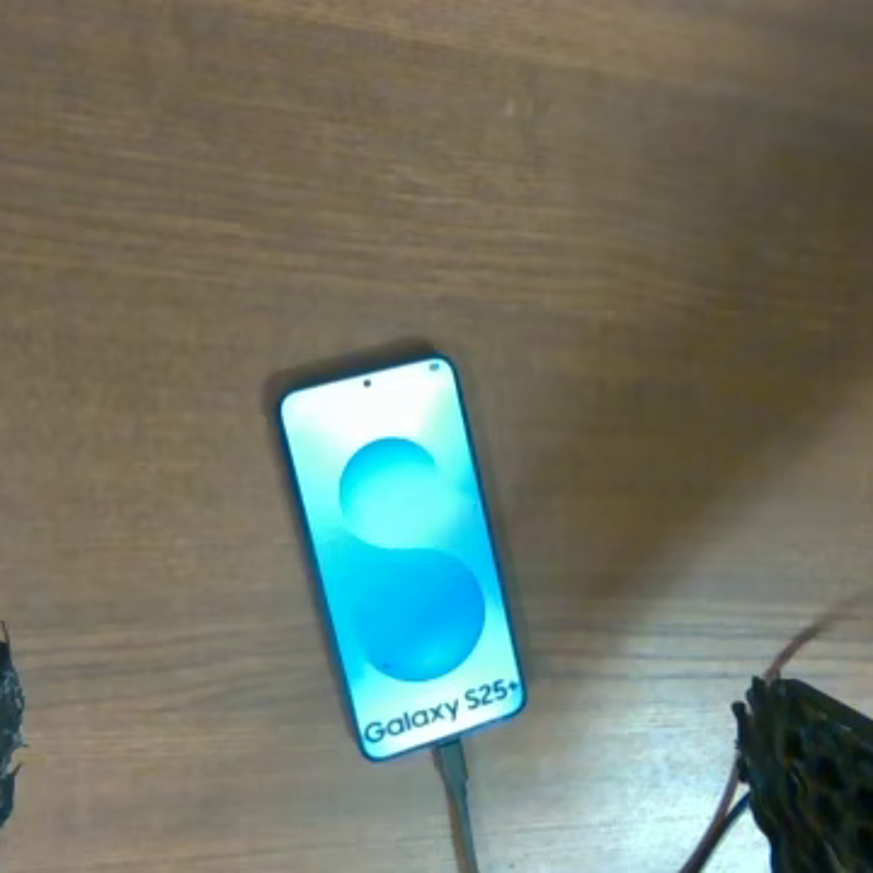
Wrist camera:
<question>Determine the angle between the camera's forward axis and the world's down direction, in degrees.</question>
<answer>18°</answer>
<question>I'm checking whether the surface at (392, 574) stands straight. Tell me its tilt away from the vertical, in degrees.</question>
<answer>88°</answer>
